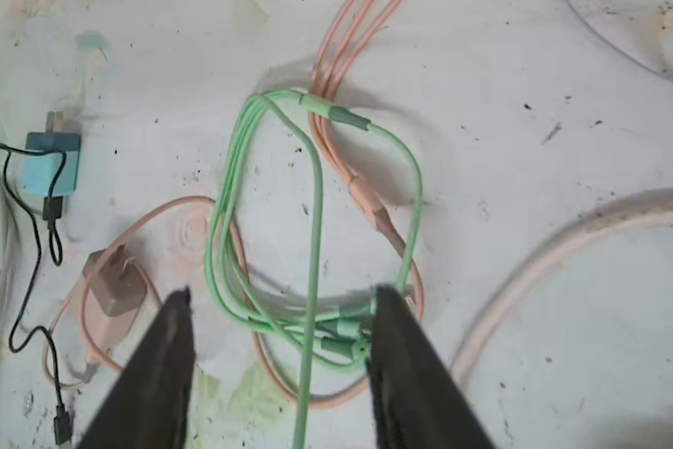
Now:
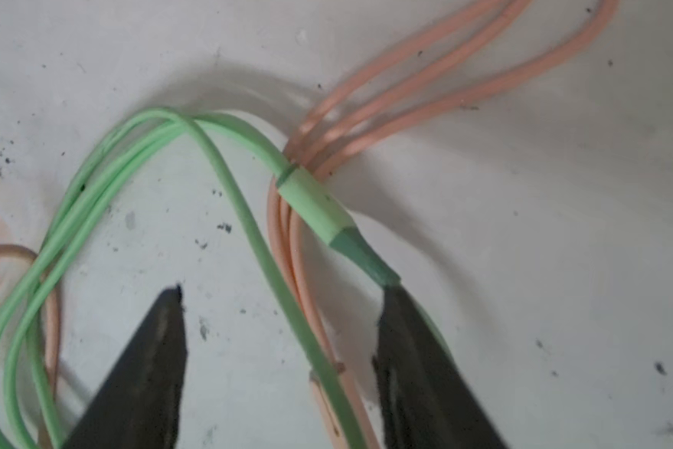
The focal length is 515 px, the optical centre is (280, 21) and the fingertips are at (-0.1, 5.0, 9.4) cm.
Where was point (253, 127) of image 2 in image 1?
[291, 89]
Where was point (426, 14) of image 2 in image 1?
out of view
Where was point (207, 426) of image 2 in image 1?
[322, 262]
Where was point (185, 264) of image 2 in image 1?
[287, 179]
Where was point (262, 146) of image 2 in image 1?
[296, 94]
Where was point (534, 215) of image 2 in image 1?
[432, 62]
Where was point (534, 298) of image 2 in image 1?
[449, 104]
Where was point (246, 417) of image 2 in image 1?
[340, 248]
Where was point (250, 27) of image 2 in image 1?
[278, 47]
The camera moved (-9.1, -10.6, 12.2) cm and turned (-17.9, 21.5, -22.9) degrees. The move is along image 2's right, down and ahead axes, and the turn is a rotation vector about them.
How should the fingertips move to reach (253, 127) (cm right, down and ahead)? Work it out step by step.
In image 1: (291, 89)
Lens distortion: small
Corrected for the turn = (291, 89) rotated by (17.9, -21.5, 22.9) degrees = (96, -114)
Shift in y = -114 − 127 = -241 px
Pixels from centre = -114 − 21 = -135 px
Depth = (focal length × move down − pixels from centre × move ahead) ÷ shift = (515 × (-10.6) − (-135) × 12.2) ÷ (-241) = (-5459 − (-1647)) ÷ (-241) = -3812 ÷ (-241) = 15.8 cm
Right of the camera ≈ -0.8 cm
Down from the camera ≈ 3.0 cm
From the fingertips = (right, down, depth) − fingertips = (-0.8, 3.0, 15.8) − (-0.1, 5.0, 9.4) = (-0.7, -2.0, 6.4) cm
Would closing now pinch that exact spot? no
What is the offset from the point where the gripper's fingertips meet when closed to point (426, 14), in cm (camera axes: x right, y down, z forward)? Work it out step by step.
In image 1: out of view, so can't triangulate
Depth by eye ≈ 15.6 cm
Right of the camera = (x − centre x) × depth ÷ focal length = (426 − 280) × 15.6 ÷ 515 = 4.4 cm
Down from the camera = (y − centre y) × depth ÷ focal length = (14 − 21) × 15.6 ÷ 515 = -0.2 cm
From the fingertips = (right, down, depth) − fingertips = (4.4, -0.2, 15.6) − (-0.1, 5.0, 9.4) = (4.5, -5.2, 6.2) cm
Would closing now pinch that exact spot? no
